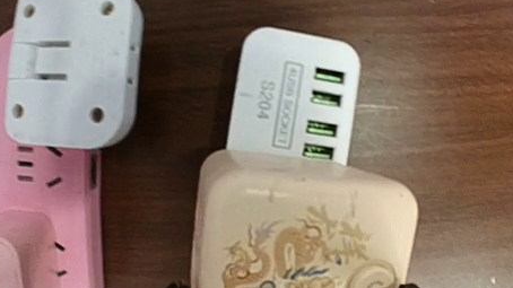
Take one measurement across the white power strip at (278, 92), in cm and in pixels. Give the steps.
True size ≈ 4.8 cm
Edge pixels: (236, 86), (355, 104)
Size in pixels = √((355 − 236)² + (104 − 86)²) = 120 px
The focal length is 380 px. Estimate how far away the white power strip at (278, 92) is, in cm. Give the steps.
Depth = focal length × true size / size in pixels = 380 × 4.8 / 120 = 15.2 cm
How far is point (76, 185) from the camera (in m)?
0.14
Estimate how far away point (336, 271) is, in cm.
8.7
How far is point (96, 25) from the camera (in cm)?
12.7
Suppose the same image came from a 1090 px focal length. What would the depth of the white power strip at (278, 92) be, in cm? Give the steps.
Depth = focal length × true size / size in pixels = 1090 × 4.8 / 120 = 43.6 cm
